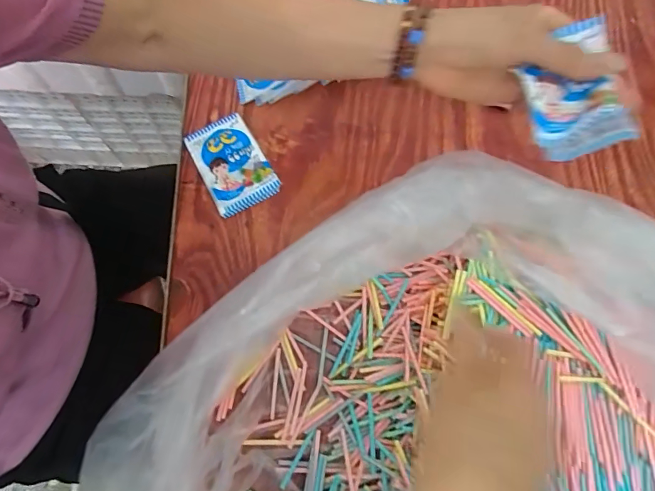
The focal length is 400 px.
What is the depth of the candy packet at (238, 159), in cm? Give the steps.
Edges: (212, 123), (254, 205)
Real span ≈ 10.4 cm
Span in the image = √((254 - 212)² + (205 - 123)²) = 92 px
Distance = focal length × real span / span in the image = 400 × 10.4 / 92 = 45.2 cm
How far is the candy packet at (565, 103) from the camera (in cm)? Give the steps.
Edges: (555, 30), (593, 153)
Real span ≈ 7.9 cm
Span in the image = √((593 - 555)² + (153 - 30)²) = 129 px
Distance = focal length × real span / span in the image = 400 × 7.9 / 129 = 24.5 cm
